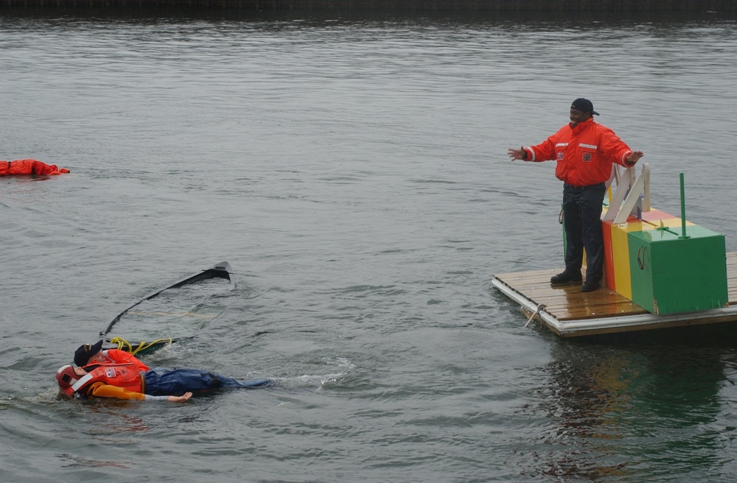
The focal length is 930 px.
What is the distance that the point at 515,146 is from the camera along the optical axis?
28.9 meters

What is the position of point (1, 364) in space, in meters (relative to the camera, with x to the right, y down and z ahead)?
(-5.33, 1.80, 13.48)

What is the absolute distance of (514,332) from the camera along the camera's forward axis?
14.3 meters

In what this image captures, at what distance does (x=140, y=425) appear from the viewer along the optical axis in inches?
457

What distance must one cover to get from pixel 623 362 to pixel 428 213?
9161mm

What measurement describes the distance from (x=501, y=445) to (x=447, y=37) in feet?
171

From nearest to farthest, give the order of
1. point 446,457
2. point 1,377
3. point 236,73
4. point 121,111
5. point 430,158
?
point 446,457
point 1,377
point 430,158
point 121,111
point 236,73

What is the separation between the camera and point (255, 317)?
15.2 metres

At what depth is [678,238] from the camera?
12.6m

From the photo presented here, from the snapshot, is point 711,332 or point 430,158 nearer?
point 711,332

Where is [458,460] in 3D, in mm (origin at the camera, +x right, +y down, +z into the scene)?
(1056, 2564, 10836)

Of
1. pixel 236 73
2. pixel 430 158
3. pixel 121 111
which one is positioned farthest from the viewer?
pixel 236 73

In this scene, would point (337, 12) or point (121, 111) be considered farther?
point (337, 12)

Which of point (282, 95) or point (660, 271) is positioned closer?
point (660, 271)

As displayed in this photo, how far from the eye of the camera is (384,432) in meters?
11.5

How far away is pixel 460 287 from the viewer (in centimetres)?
1647

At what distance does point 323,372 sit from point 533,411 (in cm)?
300

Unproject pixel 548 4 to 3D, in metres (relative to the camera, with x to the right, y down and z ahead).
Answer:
(14.65, -19.32, 75.31)

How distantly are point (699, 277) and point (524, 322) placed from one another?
2945 millimetres

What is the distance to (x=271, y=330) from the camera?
14.7 meters

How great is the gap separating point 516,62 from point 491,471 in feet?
132

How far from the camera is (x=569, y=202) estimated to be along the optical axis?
544 inches

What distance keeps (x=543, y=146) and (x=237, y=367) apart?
5.57 metres
